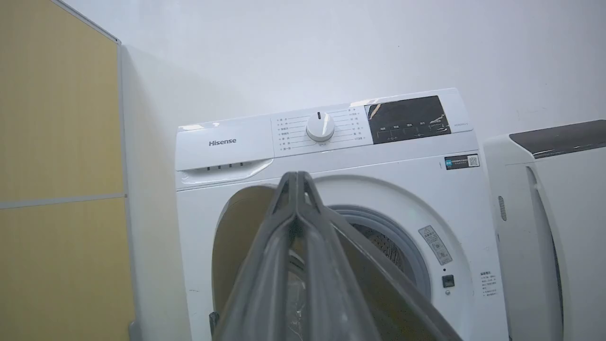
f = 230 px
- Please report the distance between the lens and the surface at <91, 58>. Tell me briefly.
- The depth is 875 mm.
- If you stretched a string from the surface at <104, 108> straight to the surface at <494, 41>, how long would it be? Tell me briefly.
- 1618 mm
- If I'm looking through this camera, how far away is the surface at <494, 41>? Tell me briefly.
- Roughly 910 mm.
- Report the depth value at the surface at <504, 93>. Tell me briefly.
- 898 mm, roughly.
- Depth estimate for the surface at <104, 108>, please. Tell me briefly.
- 910 mm, roughly.
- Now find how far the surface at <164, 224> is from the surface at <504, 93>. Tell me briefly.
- 1501 mm or so.
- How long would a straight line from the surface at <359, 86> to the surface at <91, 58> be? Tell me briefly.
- The distance is about 1075 mm.
